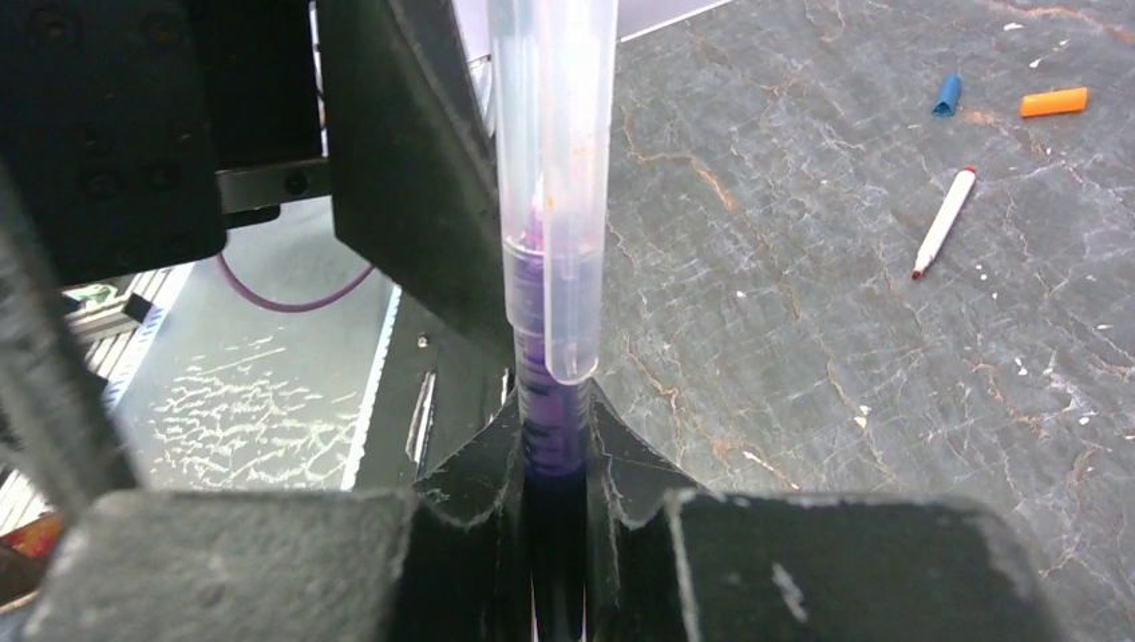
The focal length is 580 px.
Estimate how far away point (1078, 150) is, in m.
0.338
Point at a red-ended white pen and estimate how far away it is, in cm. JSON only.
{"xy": [963, 181], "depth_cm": 34.7}
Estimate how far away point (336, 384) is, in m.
0.477
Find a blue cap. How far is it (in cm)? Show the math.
Pixel: (952, 86)
Endpoints: (942, 115), (958, 74)
Size in pixels = √((958 - 942)² + (115 - 74)²) = 44 px
Physical size ≈ 3.1 cm
Distance from the camera = focal length × physical size / size in pixels = 580 × 3.1 / 44 = 40.9 cm
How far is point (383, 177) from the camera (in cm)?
11.4
